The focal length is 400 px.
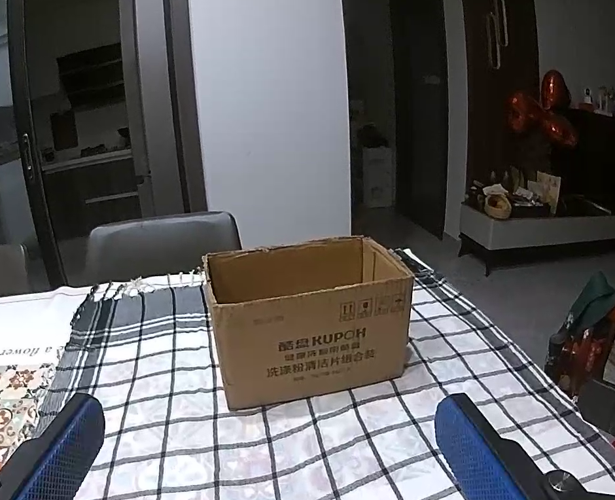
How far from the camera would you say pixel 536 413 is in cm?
41.9

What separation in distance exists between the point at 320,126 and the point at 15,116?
51.19 inches

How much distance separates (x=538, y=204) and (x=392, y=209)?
65.00 inches

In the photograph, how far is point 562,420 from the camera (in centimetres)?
39.8

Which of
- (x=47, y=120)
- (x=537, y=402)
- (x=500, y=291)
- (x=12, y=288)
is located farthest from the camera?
(x=47, y=120)

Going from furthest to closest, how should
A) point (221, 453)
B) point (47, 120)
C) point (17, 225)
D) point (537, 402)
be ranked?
point (47, 120), point (17, 225), point (537, 402), point (221, 453)

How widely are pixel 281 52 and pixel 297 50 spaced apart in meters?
0.06

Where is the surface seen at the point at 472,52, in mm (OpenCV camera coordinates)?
(1111, -1316, 2277)

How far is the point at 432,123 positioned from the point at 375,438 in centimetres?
299.4

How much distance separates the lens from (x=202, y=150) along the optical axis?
148.9 cm

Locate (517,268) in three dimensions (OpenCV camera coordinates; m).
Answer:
(1.493, 0.105, 2.572)

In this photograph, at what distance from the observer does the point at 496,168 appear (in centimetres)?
258.1

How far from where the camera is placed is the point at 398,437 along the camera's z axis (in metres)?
0.41

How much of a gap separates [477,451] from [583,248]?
3436 millimetres

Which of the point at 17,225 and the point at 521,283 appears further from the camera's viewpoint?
the point at 521,283

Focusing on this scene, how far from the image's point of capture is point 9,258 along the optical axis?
78.1 cm

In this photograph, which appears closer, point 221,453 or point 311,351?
point 221,453

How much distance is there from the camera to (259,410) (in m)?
0.46

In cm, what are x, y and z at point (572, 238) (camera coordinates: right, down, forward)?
(195.9, -12.3, 249.8)

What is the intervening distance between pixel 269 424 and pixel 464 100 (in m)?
2.63

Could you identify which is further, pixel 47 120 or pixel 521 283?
pixel 47 120

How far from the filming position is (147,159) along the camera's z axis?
5.478ft

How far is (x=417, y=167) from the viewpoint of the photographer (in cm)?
335.3
